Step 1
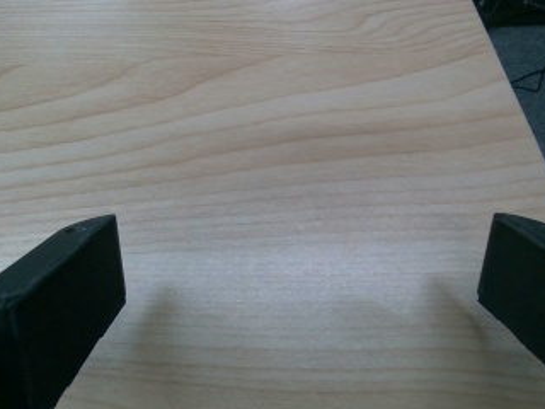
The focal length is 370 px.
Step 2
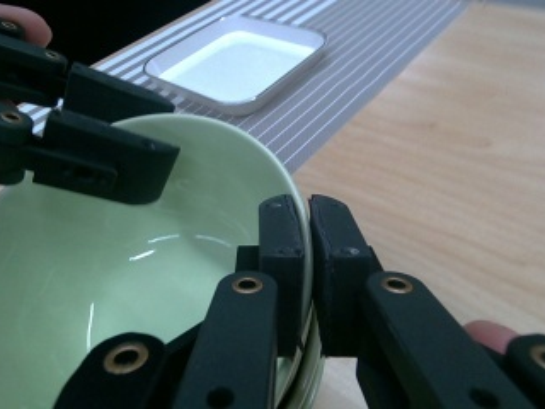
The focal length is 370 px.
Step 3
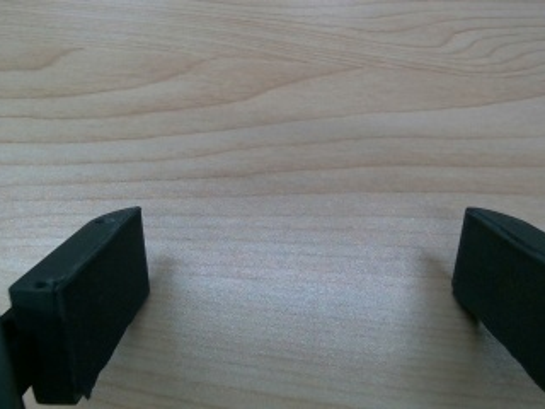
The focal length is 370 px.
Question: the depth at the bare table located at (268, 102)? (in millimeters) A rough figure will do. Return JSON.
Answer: {"estimate_mm": 132}

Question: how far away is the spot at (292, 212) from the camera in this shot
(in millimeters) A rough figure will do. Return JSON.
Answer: {"estimate_mm": 113}

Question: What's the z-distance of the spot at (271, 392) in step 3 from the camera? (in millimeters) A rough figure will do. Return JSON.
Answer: {"estimate_mm": 90}

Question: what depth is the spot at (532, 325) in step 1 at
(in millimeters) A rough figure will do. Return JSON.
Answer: {"estimate_mm": 73}

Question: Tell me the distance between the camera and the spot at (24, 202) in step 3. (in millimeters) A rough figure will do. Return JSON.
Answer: {"estimate_mm": 113}

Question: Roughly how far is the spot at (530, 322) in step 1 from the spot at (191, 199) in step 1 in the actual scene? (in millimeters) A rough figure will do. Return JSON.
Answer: {"estimate_mm": 96}

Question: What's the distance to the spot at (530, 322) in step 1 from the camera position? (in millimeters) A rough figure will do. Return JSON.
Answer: {"estimate_mm": 73}

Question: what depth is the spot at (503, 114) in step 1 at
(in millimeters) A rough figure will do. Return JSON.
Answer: {"estimate_mm": 137}

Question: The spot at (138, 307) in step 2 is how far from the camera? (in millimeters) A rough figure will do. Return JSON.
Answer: {"estimate_mm": 153}

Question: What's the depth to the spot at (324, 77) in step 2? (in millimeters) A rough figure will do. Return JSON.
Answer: {"estimate_mm": 356}

